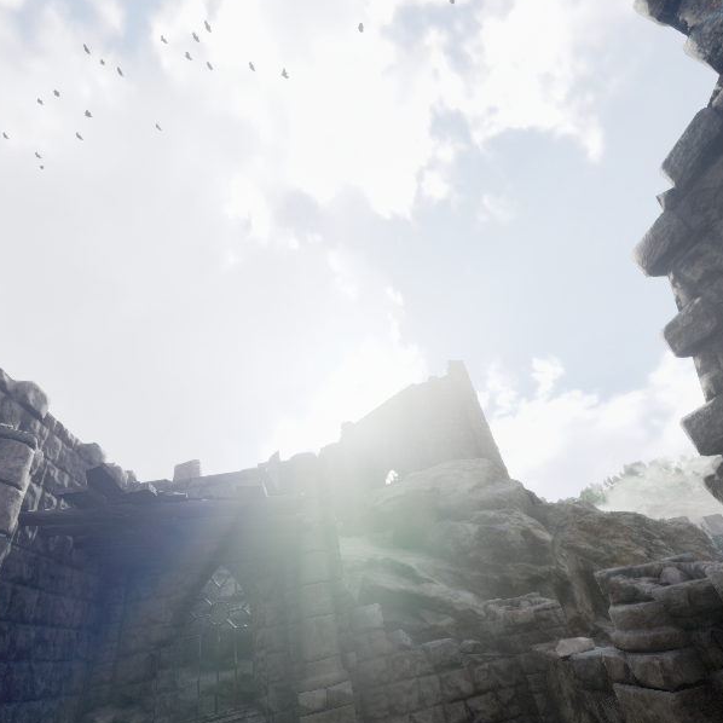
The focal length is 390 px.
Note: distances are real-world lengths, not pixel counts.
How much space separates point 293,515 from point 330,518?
8.94 ft

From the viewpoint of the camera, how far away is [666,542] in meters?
20.1

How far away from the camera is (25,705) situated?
5543 mm

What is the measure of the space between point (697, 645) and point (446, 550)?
11.2m

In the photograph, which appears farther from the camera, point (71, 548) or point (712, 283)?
point (71, 548)

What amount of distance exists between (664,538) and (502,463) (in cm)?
886

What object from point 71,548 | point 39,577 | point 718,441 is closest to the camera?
point 718,441

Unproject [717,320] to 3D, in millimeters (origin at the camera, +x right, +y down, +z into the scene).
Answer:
(3648, -408, 4050)

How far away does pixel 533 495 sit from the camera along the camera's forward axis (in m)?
18.8

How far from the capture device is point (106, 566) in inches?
321

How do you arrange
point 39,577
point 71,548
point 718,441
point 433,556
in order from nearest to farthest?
point 718,441 < point 39,577 < point 71,548 < point 433,556

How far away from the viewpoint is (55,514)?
557 cm

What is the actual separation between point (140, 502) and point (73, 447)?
2.90 metres

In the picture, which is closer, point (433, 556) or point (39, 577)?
point (39, 577)

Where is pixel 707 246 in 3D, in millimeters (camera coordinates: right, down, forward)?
(3648, -1209, 4183)

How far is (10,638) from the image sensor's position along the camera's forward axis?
540cm

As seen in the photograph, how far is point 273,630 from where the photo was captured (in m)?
8.10

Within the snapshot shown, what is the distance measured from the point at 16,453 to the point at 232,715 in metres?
6.48

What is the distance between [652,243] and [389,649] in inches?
344

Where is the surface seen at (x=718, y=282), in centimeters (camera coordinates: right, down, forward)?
(369, -81, 410)

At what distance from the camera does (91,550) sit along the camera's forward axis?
724cm

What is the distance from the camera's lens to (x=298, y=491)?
9.50m

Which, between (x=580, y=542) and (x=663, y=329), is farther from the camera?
(x=580, y=542)
